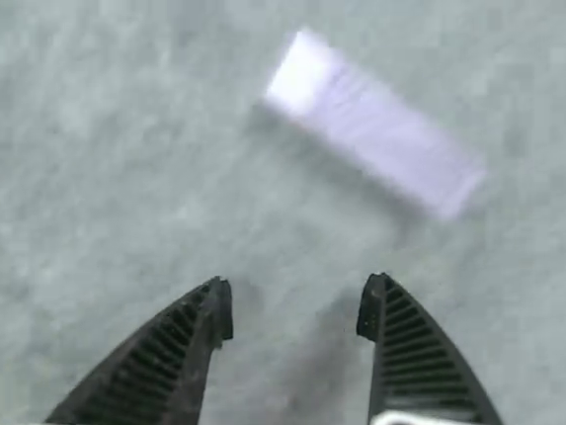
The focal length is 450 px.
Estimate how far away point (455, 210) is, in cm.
13.2
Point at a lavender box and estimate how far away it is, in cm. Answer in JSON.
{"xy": [374, 123], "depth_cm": 12.2}
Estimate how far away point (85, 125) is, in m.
0.111
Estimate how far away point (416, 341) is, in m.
0.097
